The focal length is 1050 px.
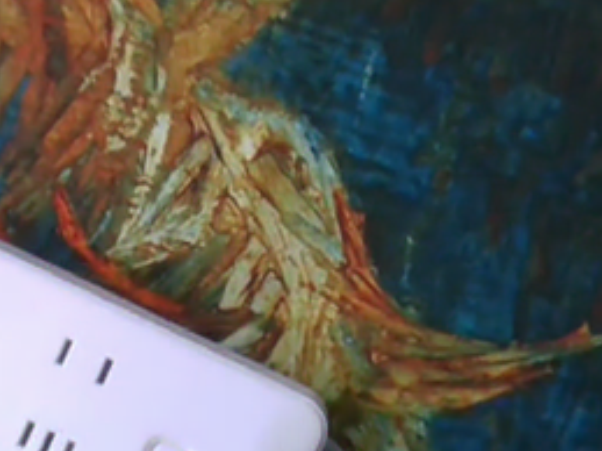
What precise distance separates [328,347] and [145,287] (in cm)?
5.8

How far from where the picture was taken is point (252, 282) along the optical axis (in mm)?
319

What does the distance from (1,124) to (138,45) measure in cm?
5.0

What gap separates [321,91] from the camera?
320mm

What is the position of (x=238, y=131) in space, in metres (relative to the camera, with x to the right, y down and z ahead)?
(-0.019, -0.029, 0.320)

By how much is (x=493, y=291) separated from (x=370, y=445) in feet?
0.191

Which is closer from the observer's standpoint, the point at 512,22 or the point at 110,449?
the point at 110,449

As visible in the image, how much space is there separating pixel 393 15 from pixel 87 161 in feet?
0.339

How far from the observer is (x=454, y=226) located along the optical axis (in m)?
0.320

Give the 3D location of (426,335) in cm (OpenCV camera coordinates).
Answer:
(3.7, 3.3, 31.9)

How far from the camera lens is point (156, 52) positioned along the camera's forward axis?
12.63 inches

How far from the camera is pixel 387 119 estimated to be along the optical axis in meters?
0.320

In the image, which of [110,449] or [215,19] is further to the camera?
[215,19]

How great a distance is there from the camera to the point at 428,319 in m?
0.319

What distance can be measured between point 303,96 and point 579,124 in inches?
3.19

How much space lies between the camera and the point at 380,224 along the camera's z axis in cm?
32.0

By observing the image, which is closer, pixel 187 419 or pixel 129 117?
pixel 187 419

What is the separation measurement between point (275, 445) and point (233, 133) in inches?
3.70

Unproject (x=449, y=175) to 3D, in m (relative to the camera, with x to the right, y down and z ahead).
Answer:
(0.044, -0.015, 0.320)

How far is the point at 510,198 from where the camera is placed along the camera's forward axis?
32.0 centimetres

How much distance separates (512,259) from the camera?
319 mm
